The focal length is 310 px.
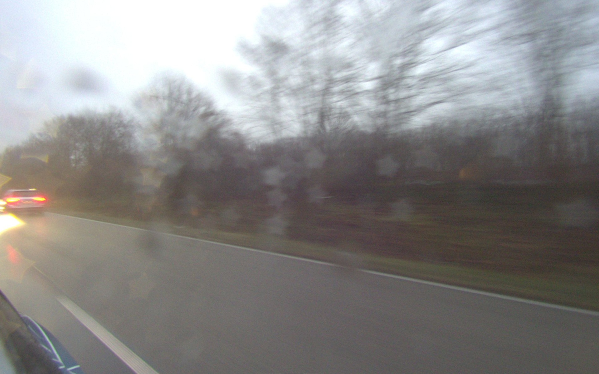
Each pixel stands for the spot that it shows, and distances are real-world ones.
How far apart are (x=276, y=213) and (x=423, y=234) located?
593cm

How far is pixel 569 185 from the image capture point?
796cm

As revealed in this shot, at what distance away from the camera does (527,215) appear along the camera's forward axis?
766cm

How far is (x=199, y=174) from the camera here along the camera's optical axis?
18.1m

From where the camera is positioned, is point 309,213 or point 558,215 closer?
point 558,215

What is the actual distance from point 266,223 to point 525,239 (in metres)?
8.14

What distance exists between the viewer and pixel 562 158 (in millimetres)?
7502

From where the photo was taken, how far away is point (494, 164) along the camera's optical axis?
8.57 metres

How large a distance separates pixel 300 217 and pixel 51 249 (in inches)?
289

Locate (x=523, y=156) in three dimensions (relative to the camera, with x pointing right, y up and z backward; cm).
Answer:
(603, 74, -819)

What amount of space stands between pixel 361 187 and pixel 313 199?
196 centimetres

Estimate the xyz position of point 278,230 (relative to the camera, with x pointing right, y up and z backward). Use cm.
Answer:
(-60, -155, -1117)

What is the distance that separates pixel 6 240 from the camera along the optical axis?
9896mm

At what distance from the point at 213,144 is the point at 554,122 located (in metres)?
14.9

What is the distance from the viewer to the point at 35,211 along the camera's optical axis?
56.5 ft

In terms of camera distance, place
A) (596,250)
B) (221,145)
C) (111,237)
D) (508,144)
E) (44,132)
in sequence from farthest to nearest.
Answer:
(44,132)
(221,145)
(111,237)
(508,144)
(596,250)

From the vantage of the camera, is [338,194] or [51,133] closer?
[338,194]

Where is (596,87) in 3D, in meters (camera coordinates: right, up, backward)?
(8.52, 2.70, -8.79)

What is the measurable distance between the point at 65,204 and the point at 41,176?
2156 cm

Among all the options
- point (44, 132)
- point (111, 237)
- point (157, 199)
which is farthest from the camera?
point (44, 132)

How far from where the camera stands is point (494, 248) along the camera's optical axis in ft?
23.2

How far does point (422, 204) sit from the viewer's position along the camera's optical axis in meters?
9.50

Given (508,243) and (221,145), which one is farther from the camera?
(221,145)
